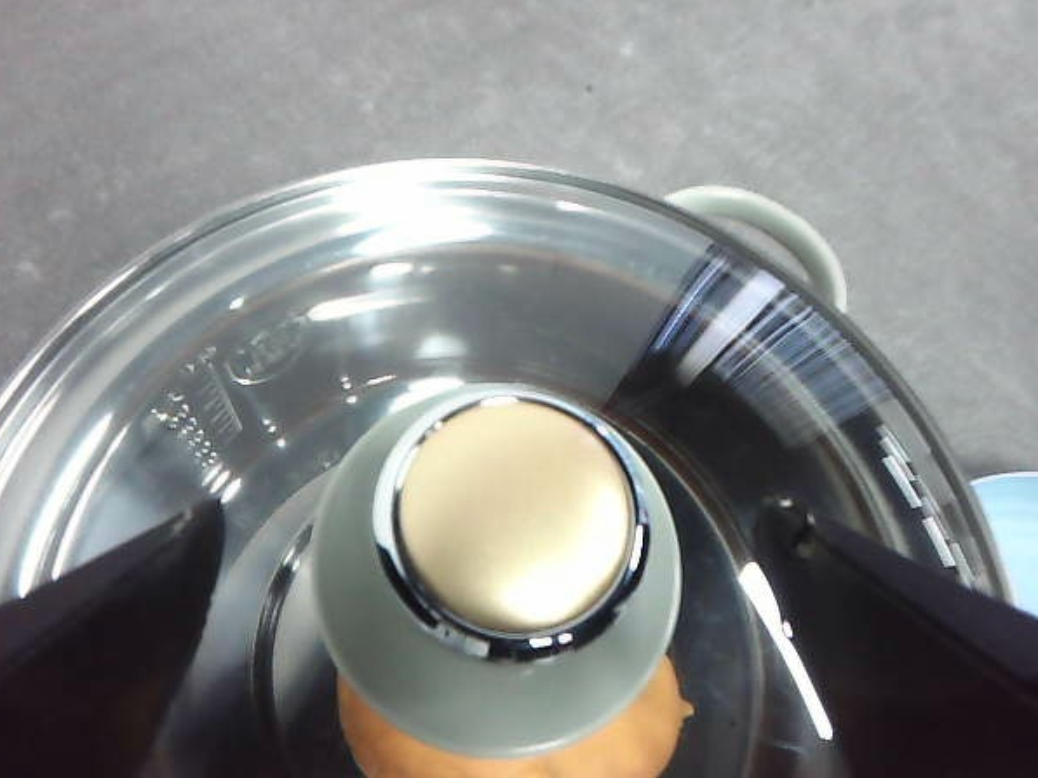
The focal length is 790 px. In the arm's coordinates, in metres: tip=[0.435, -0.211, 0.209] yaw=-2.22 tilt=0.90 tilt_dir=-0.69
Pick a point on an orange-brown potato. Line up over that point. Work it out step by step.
Orange-brown potato: at (633, 747)
Going straight down, the gripper lands at: (493, 520)
Gap right in the image ≈ 0.042 m
Gap up in the image ≈ -0.025 m
Image right, in the arm's axes = (cos(yaw), sin(yaw)) = (cos(-2.22), sin(-2.22)) = (-0.605, -0.797)
Image up, in the arm's axes = (-sin(yaw), cos(yaw)) = (0.797, -0.605)
Move = gap right · image right + gap up · image up = 0.042 · (-0.605, -0.797) + (-0.025) · (0.797, -0.605) = (-0.045, -0.018) m
Target = tip + move = (0.435, -0.211) + (-0.045, -0.018) = (0.390, -0.229) m
Distance to move = √((-0.045)² + (-0.018)²) = 0.048 m
Lined up to begin with (within 0.02 m)? 0.048 ≥ 0.02, so no
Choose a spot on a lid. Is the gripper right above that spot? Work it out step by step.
Lid: at (354, 295)
Going straight down, the gripper lands at: (493, 520)
Gap right in the image ≈ -0.038 m
Gap up in the image ≈ 0.091 m
Image right, in the arm's axes = (cos(yaw), sin(yaw)) = (cos(-2.22), sin(-2.22)) = (-0.605, -0.797)
Image up, in the arm's axes = (-sin(yaw), cos(yaw)) = (0.797, -0.605)
Move = gap right · image right + gap up · image up = -0.038 · (-0.605, -0.797) + 0.091 · (0.797, -0.605) = (0.096, -0.025) m
Target = tip + move = (0.435, -0.211) + (0.096, -0.025) = (0.531, -0.236) m
Distance to move = √(0.096² + (-0.025)²) = 0.099 m
Lined up (within 0.02 m)? 0.099 ≥ 0.02, so no
